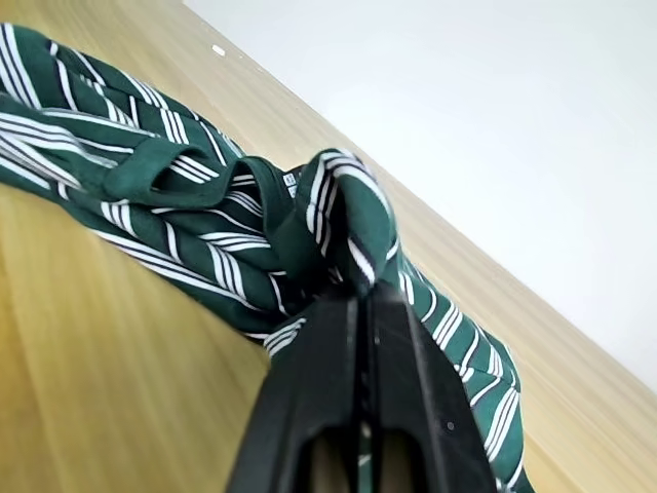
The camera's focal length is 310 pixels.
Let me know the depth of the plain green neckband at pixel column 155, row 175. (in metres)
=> 0.167 m
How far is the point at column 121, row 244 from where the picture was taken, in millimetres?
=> 151 mm
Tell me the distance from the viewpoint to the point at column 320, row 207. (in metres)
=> 0.097 m
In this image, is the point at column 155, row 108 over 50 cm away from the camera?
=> no
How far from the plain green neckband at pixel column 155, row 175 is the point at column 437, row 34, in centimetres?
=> 60.3 cm
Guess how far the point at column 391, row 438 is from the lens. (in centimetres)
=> 5.3 cm
